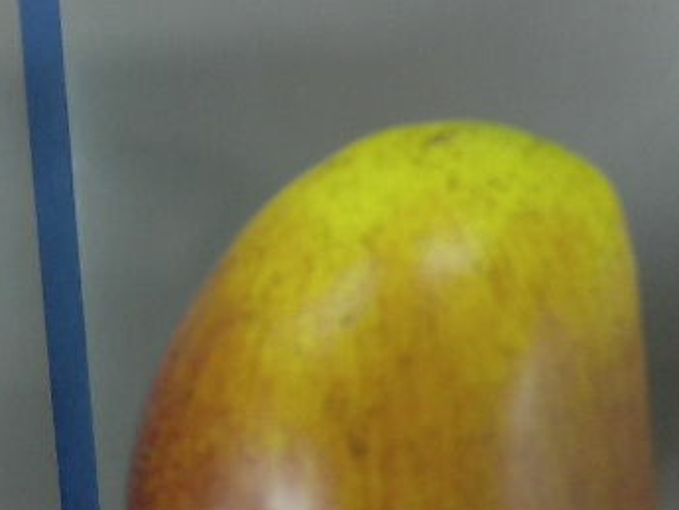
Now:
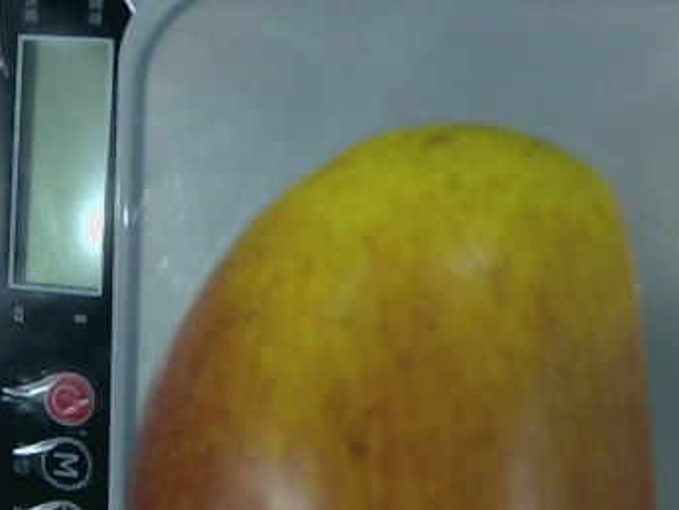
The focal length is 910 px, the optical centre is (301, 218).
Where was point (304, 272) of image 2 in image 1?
moved
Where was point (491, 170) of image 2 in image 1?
moved
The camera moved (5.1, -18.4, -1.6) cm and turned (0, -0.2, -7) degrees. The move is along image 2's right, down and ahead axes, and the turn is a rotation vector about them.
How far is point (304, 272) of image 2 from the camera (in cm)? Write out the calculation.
Same point in image 1: it moved, so can't triangulate
Depth ≈ 11.9 cm
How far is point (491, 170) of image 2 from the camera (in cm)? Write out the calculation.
Same point in image 1: it moved, so can't triangulate
Depth ≈ 13.1 cm
